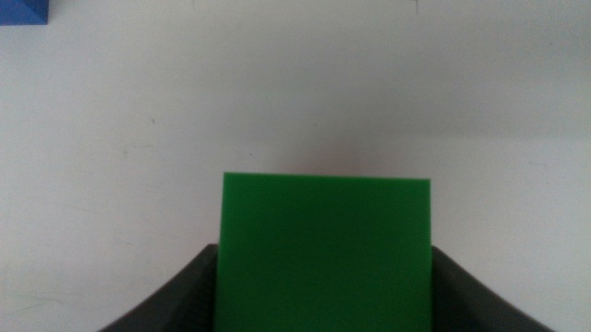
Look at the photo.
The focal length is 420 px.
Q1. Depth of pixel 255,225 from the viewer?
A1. 4.1 inches

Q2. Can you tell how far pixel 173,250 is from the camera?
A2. 7.7 inches

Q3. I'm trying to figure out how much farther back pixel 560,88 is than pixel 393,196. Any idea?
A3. 4.2 inches

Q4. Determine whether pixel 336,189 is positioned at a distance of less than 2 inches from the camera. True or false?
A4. false

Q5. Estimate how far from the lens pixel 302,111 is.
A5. 8.1 inches

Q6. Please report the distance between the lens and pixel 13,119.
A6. 7.9 inches

